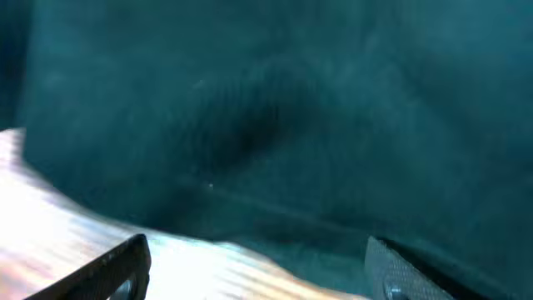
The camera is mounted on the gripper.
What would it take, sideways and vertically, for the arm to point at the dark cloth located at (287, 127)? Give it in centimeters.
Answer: 1.1 centimeters to the right, 2.7 centimeters up
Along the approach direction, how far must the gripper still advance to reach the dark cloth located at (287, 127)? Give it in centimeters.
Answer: Roughly 5.0 centimeters
